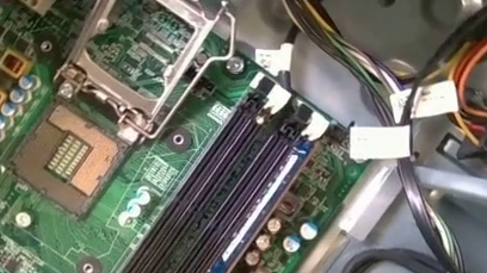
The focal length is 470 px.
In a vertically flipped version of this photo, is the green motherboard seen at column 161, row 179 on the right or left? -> Left.
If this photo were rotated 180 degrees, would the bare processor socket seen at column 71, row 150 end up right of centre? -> Yes.
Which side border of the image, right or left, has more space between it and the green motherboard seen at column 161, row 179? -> Right.
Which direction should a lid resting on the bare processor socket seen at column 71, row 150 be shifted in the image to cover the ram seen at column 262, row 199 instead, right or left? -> Right.
